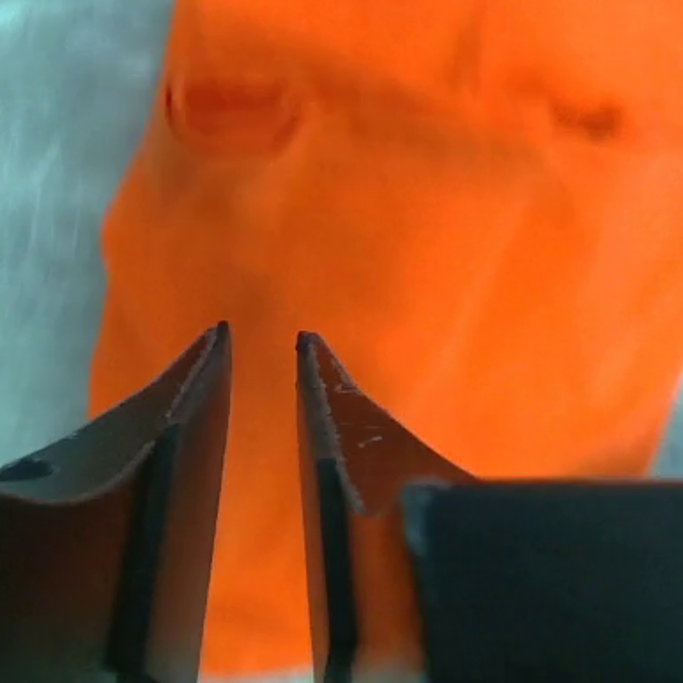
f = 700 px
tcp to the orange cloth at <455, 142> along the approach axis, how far Approximately 0.071 meters.
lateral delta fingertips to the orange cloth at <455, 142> My estimate is 0.052 meters right.
